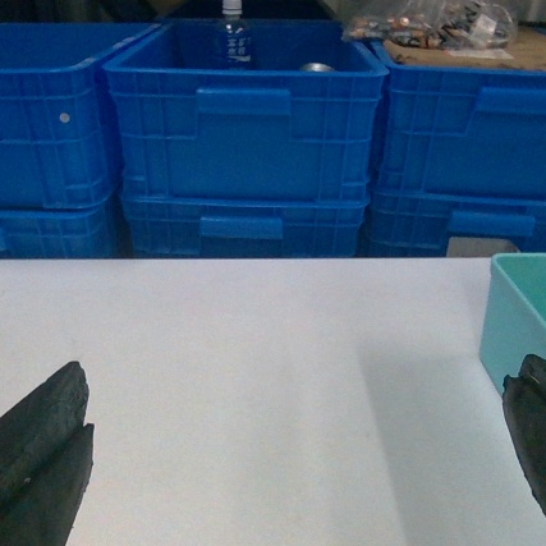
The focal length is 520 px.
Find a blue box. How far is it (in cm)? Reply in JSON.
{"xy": [275, 131], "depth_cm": 59.0}
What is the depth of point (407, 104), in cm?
61.1
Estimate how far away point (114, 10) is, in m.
1.33
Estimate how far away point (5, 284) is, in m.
0.57
